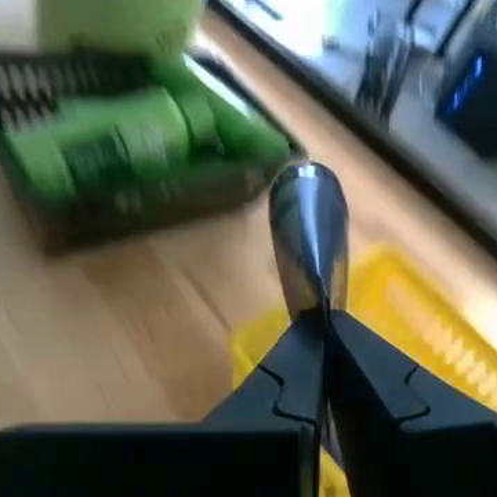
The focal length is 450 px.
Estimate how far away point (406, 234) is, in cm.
34.1
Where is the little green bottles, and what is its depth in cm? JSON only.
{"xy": [134, 142], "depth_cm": 20.6}
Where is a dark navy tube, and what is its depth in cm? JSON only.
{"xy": [309, 242], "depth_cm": 11.5}
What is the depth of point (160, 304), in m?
0.225
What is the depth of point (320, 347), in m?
0.083
